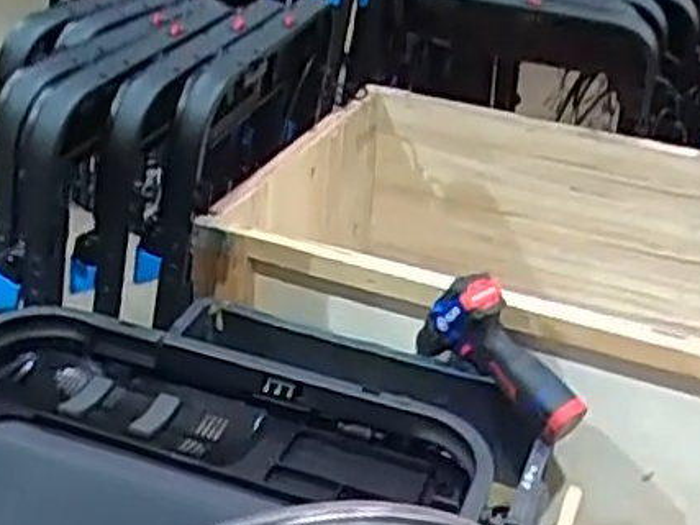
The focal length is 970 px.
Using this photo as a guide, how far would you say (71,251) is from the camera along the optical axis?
3.653ft

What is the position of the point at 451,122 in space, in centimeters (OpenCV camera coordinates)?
(19.2, -26.4, 182.3)

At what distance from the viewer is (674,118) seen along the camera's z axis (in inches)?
67.27

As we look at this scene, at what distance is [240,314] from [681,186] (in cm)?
90.1

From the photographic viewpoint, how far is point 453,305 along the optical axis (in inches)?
41.73

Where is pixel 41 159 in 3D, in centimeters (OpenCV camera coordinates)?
(-33.1, -11.0, 105.5)

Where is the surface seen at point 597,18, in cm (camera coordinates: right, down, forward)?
(44.7, -44.0, 174.3)

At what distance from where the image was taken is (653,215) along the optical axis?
1.74 metres

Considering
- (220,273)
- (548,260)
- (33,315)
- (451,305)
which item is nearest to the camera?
(33,315)

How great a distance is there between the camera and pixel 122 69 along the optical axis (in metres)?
1.07

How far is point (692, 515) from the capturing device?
1.16 m

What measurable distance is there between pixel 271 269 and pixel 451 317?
288mm

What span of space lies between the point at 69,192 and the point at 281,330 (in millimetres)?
298

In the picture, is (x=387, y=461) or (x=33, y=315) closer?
(x=387, y=461)

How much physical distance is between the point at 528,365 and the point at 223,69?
50.1 centimetres

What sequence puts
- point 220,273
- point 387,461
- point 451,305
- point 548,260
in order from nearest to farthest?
point 387,461, point 451,305, point 220,273, point 548,260

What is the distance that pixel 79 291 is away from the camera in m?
1.12

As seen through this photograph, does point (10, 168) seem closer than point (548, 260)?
Yes

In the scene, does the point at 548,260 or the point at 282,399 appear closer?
the point at 282,399

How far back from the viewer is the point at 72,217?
43.12 inches

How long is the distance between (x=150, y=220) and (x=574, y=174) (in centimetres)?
90.1

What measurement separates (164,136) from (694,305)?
3.550 feet

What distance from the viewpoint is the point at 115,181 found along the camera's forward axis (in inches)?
42.76
